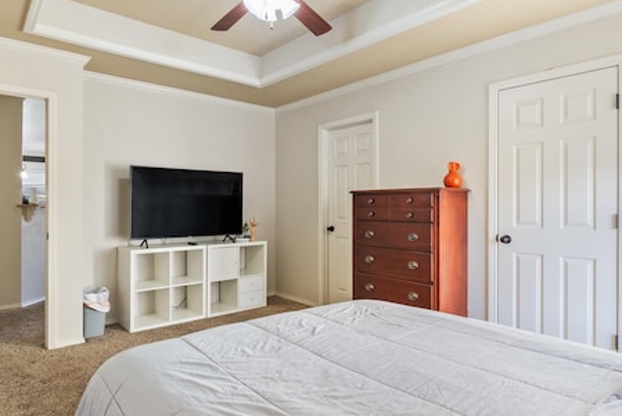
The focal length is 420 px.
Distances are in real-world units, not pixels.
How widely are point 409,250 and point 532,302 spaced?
2.96 feet

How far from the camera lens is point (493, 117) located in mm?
3212

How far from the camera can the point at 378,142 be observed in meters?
4.02

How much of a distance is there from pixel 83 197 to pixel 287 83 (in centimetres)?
220

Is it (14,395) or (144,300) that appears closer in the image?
(14,395)

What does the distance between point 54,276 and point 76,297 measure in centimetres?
25

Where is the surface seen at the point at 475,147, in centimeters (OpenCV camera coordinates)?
(128, -47, 333)

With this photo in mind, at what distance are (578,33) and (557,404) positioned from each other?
2.62 meters

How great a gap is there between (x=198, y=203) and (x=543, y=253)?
312 cm

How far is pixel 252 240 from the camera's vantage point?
15.8 ft

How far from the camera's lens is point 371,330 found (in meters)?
1.72

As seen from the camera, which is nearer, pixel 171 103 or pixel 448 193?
pixel 448 193

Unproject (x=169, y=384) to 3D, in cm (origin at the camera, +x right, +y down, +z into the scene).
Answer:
(-40, 50, 117)

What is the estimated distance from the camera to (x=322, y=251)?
4698mm

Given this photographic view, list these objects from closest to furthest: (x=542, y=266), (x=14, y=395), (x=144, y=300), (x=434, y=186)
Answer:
(x=14, y=395)
(x=542, y=266)
(x=434, y=186)
(x=144, y=300)

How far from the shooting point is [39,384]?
265cm

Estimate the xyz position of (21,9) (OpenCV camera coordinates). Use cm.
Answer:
(-185, -127, 260)

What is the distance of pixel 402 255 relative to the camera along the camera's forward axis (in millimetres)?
3233

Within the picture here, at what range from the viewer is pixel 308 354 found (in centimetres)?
143

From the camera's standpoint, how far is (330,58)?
350cm

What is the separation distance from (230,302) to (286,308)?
0.61m

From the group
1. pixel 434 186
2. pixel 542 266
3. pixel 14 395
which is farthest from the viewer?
pixel 434 186

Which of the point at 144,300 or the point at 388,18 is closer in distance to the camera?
the point at 388,18
